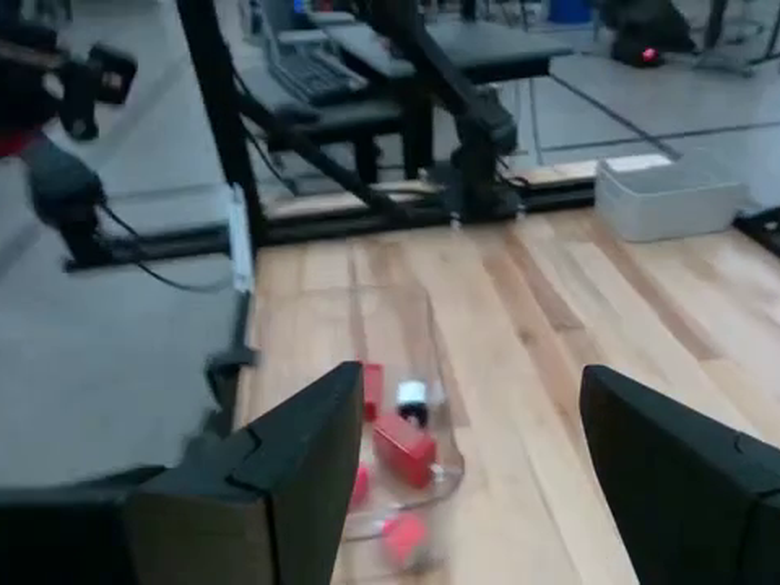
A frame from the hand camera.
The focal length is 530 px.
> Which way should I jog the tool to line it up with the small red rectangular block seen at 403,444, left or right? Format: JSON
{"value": "left"}
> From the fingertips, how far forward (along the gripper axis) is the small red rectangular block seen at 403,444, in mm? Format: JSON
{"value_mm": 278}
